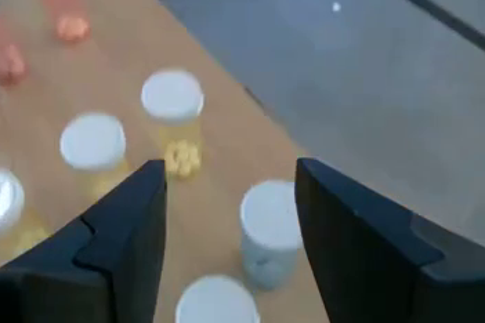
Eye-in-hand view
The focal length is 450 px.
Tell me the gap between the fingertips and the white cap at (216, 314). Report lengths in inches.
Looks like 2.3 inches.
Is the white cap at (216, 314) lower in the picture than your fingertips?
Yes.
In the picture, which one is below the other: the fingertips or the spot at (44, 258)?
The spot at (44, 258) appears below the fingertips in the picture.
